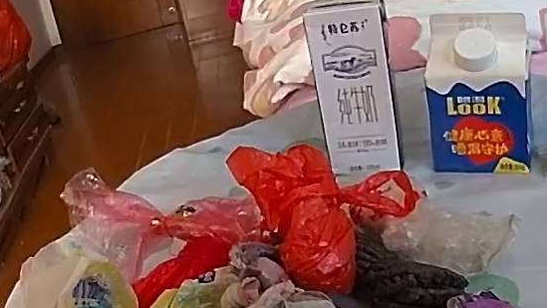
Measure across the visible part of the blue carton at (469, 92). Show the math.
True size ≈ 7.5 cm
Opposite edges: (424, 93), (530, 92)
Size in the image = √((530 − 424)² + (93 − 92)²) = 106 px
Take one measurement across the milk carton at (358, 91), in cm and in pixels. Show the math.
True size ≈ 5.6 cm
Opposite edges: (317, 97), (393, 86)
Size in the image = √((393 − 317)² + (97 − 86)²) = 77 px
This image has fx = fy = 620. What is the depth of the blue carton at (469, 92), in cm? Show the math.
Distance = focal length × true size ÷ size in the image = 620 × 7.5 ÷ 106 = 43.9 cm
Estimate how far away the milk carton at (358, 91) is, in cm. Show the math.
Distance = focal length × true size ÷ size in the image = 620 × 5.6 ÷ 77 = 45.1 cm
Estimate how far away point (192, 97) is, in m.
2.63
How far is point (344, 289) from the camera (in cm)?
31.4
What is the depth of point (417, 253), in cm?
32.5
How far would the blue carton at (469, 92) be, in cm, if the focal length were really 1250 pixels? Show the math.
Distance = focal length × true size ÷ size in the image = 1250 × 7.5 ÷ 106 = 88.4 cm
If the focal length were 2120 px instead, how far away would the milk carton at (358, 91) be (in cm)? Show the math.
Distance = focal length × true size ÷ size in the image = 2120 × 5.6 ÷ 77 = 154.2 cm
